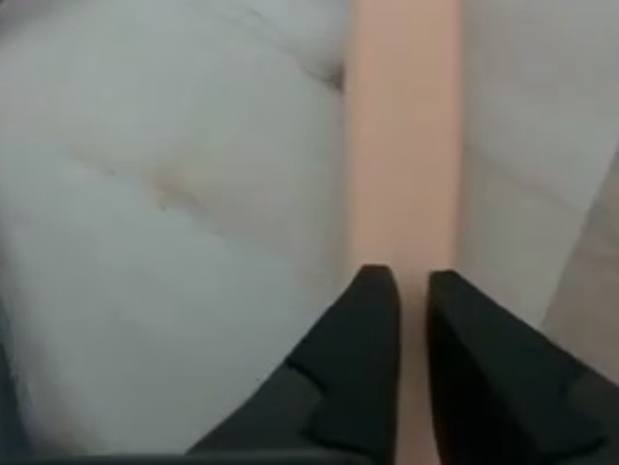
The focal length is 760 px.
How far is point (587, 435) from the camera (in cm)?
6.1
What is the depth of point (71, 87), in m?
0.129
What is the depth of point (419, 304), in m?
0.094
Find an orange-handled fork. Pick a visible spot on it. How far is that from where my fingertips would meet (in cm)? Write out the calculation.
Where the fingertips would meet: at (411, 304), depth: about 11.0 cm
Orange-handled fork: at (405, 75), depth: about 12.1 cm
Ahead = object depth - fingertip depth = 12.1 - 11.0 = 1.1 cm
Right of the fingertips: about 0.0 cm
Down from the fingertips: about -3.4 cm
Total distance = sqrt(ahead^2 + right^2 + down^2) = sqrt(1.1^2 + 0.0^2 + (-3.4)^2) = 3.6 cm
